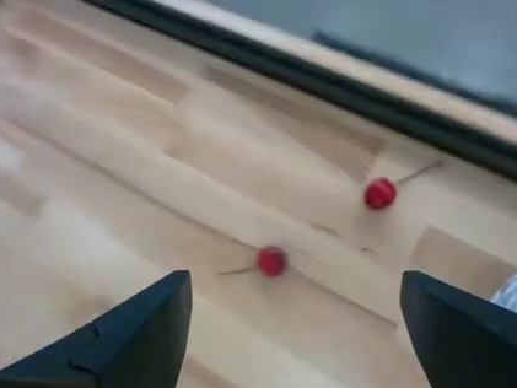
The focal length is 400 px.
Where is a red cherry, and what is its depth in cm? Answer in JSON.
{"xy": [273, 262], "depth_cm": 29.3}
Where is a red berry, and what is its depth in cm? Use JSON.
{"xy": [382, 190], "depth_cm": 28.4}
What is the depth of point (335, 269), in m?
0.298
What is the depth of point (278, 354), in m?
0.298
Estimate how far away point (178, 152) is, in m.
0.345
